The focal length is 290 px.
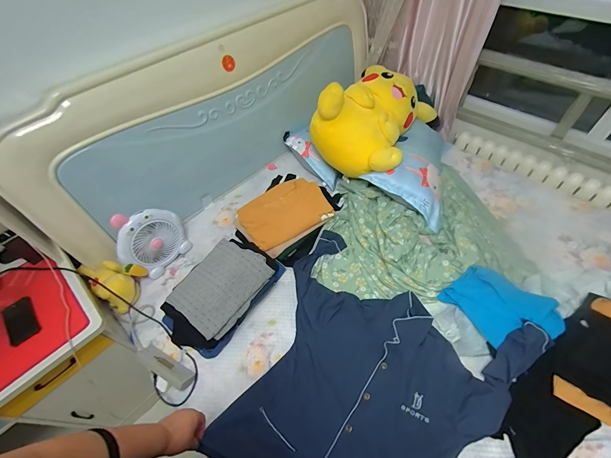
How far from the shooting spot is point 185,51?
104.3 centimetres

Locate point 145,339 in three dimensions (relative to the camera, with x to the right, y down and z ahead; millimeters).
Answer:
(-622, 431, 1131)

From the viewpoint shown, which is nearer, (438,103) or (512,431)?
(512,431)

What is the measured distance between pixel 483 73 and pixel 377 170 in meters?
1.162

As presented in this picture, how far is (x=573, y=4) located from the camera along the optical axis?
4.413 feet

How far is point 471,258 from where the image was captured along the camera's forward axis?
1139 millimetres

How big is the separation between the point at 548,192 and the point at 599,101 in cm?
51.7

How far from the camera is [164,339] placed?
110.8 centimetres

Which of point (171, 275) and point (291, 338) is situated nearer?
point (291, 338)

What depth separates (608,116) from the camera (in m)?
1.493

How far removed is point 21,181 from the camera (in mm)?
842

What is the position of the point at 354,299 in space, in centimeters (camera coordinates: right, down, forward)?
(18.6, 26.7, 109.5)

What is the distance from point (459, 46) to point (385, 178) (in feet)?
3.002

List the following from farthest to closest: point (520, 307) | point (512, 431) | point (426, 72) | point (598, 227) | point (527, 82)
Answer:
point (527, 82) → point (426, 72) → point (598, 227) → point (520, 307) → point (512, 431)

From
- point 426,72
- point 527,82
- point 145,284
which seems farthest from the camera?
point 527,82

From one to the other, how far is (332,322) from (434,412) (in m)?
0.407

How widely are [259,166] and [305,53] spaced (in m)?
0.620

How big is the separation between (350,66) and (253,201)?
3.421 ft

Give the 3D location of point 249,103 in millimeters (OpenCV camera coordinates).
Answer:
(-260, -581, 1342)

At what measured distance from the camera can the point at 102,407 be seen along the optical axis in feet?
3.313

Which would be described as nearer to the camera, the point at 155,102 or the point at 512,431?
the point at 512,431

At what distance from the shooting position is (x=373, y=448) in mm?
847

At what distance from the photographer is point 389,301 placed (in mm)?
1099
